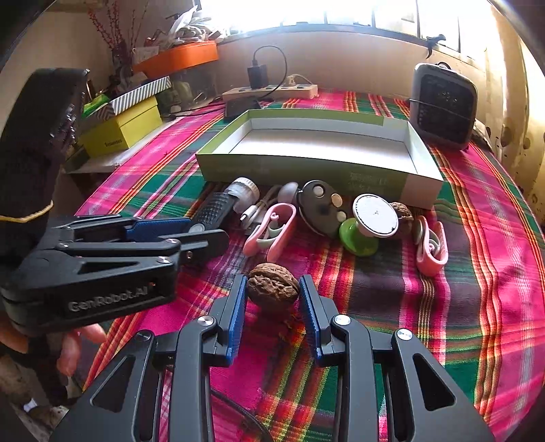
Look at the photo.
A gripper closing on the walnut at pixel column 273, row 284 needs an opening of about 1.2 inches.
